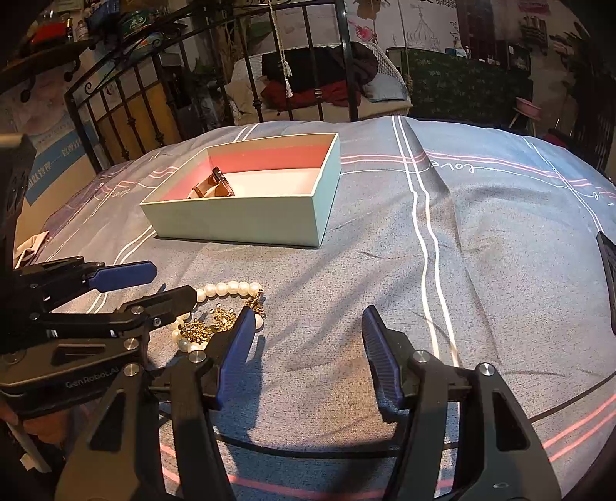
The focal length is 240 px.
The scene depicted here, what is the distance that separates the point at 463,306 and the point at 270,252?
0.151m

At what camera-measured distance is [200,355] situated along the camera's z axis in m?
0.074

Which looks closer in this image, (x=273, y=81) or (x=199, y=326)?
(x=199, y=326)

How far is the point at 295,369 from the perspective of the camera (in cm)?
11.5

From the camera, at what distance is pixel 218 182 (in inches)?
9.83

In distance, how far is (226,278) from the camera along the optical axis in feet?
0.575

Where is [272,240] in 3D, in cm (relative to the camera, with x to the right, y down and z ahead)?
(-2.9, -0.7, 19.8)

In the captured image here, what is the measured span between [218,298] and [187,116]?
4.542ft

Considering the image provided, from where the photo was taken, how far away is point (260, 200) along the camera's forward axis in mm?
171

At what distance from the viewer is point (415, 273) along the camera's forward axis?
0.492 ft

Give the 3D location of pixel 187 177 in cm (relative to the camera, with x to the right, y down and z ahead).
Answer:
(-16.1, -9.6, 28.1)

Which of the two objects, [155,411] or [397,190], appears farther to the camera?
[397,190]

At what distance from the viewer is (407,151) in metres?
0.301

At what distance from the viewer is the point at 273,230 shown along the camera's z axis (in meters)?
0.190

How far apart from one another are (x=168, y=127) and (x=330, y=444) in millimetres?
1072

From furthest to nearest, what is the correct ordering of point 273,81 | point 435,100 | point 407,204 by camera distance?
point 435,100, point 273,81, point 407,204

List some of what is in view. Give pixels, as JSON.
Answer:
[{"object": "bracelet", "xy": [227, 289]}]

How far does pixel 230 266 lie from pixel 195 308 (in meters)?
0.047
